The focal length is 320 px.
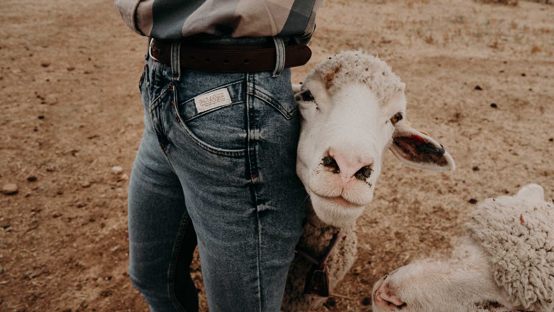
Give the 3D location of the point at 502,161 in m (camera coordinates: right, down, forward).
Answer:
(2.67, 0.06, 3.77)

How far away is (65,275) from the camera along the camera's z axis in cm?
263

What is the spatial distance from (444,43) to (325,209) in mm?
7188

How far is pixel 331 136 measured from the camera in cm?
116

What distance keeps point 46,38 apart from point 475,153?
26.4 feet

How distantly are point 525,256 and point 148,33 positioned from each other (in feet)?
5.20

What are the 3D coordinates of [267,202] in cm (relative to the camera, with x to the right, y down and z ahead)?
(-3, 16, 111)

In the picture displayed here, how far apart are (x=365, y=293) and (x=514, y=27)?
28.1ft

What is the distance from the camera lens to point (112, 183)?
3512 millimetres

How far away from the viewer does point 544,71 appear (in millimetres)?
5707

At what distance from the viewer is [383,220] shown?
10.6 feet

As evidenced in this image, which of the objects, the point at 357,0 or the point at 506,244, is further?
the point at 357,0

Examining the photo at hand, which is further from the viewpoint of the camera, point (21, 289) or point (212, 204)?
point (21, 289)

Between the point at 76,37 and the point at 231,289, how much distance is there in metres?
7.66

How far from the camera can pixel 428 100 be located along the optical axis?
4.90m

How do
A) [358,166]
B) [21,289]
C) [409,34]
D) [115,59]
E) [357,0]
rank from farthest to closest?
[357,0] → [409,34] → [115,59] → [21,289] → [358,166]

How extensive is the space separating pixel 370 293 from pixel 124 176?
9.25 feet

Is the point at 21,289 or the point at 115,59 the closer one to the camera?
the point at 21,289

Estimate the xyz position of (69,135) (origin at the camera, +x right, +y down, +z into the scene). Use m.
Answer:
(-2.64, -0.25, 4.05)

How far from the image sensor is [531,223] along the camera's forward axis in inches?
50.2

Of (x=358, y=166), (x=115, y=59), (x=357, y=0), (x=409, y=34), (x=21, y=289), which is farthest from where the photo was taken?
(x=357, y=0)

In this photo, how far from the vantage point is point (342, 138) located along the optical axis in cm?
110

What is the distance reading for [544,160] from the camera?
375 centimetres
